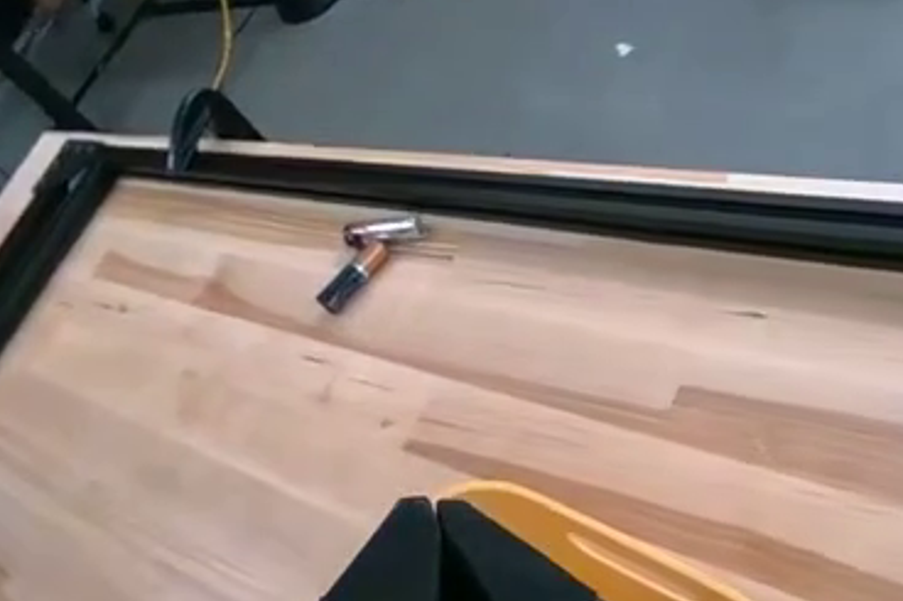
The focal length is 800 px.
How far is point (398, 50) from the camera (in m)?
2.098
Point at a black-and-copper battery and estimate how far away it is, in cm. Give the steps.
Pixel: (357, 273)
Endpoints: (325, 308), (384, 243)
Size in the image = sqrt((384 - 325)**2 + (308 - 243)**2) = 88 px
Actual size ~ 5.4 cm
Distance from the camera = focal length * actual size / size in the image = 800 * 5.4 / 88 = 49.1 cm
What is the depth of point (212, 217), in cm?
59.1
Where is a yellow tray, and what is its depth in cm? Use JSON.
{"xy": [666, 594], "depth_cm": 25.4}
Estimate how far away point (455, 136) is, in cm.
182.0
